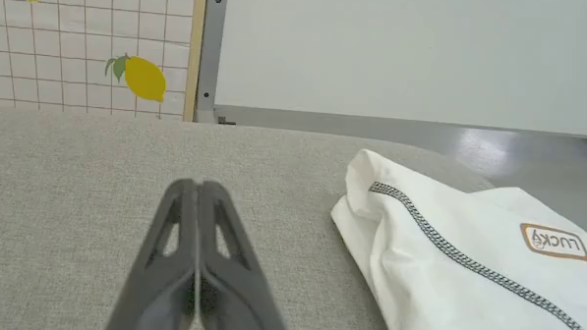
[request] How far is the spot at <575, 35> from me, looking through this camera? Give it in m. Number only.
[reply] 1.24
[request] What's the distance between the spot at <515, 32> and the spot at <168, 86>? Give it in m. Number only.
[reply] 0.79
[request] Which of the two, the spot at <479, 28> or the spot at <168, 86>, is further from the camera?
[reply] spot at <479, 28>
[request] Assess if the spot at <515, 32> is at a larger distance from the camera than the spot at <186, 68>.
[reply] Yep
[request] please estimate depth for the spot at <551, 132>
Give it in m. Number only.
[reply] 1.38
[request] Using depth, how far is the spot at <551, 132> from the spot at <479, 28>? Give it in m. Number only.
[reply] 0.37
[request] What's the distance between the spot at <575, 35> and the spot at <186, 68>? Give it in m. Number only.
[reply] 0.90
